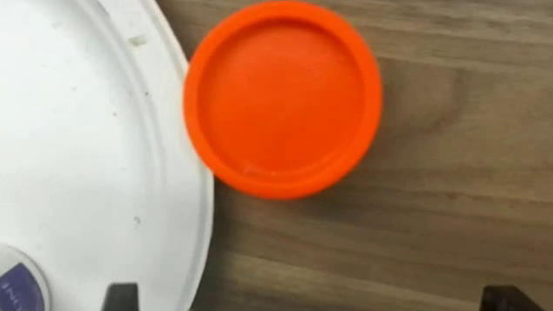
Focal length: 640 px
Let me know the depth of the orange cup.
about 169 mm
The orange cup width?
about 51 mm
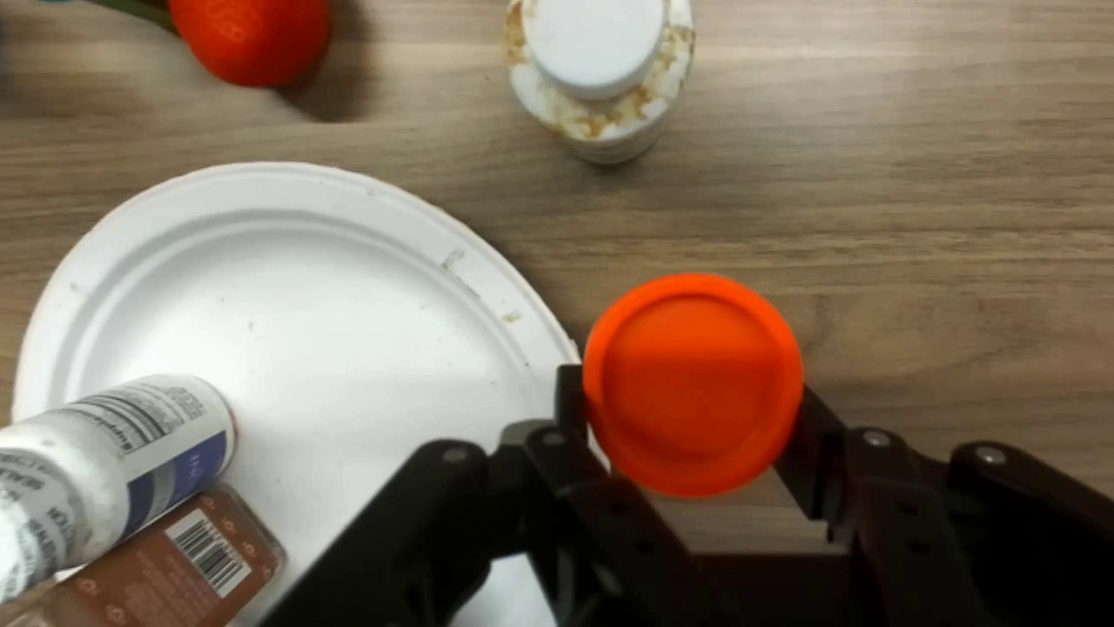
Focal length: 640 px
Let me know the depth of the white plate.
about 229 mm
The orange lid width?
about 51 mm
